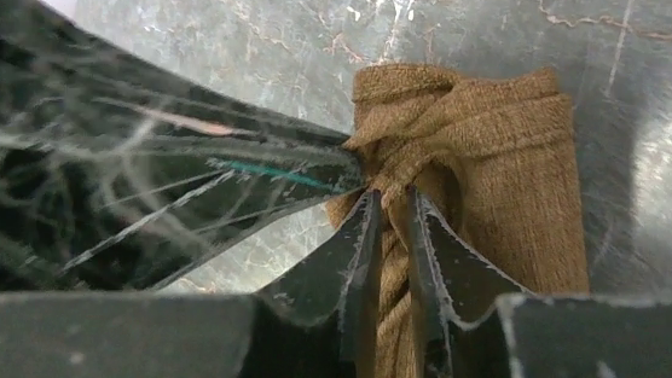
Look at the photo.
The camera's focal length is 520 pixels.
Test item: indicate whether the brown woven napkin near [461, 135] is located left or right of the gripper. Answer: Right.
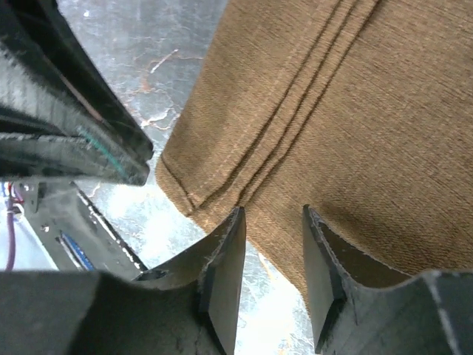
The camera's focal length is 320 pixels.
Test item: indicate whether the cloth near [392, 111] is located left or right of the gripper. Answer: Right.
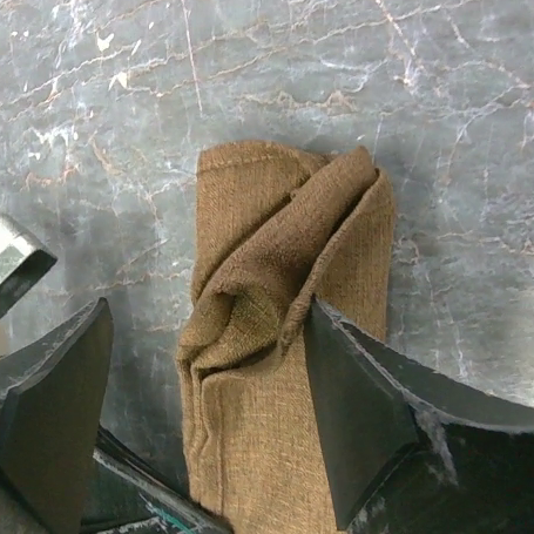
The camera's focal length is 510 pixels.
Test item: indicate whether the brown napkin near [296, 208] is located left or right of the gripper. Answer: Right.
